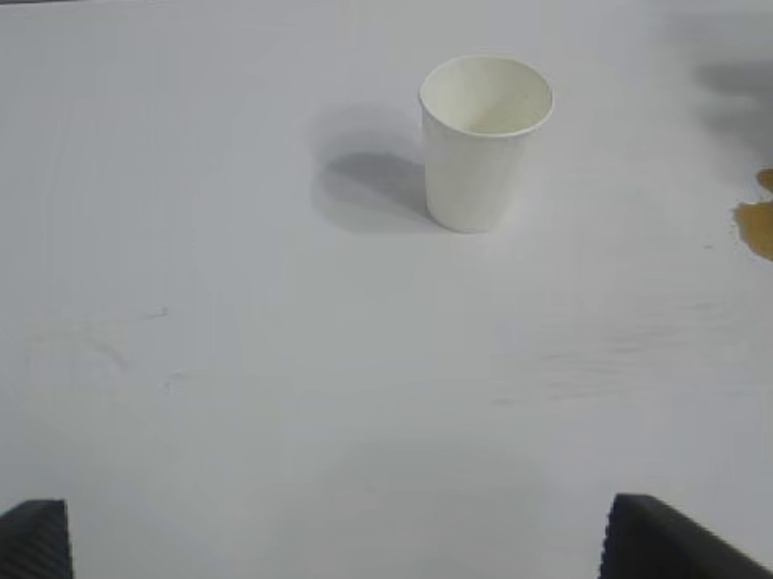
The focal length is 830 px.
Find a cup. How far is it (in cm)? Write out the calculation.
Pixel: (483, 103)
Endpoints: (432, 215), (505, 57)
Span in the image = sqrt((505 - 432)**2 + (215 - 57)**2) = 174 px
Physical span ~ 9.7 cm
Depth = focal length * physical span / span in the image = 830 * 9.7 / 174 = 46.3 cm
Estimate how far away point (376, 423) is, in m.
0.429
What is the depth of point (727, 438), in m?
0.420
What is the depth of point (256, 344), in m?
0.459
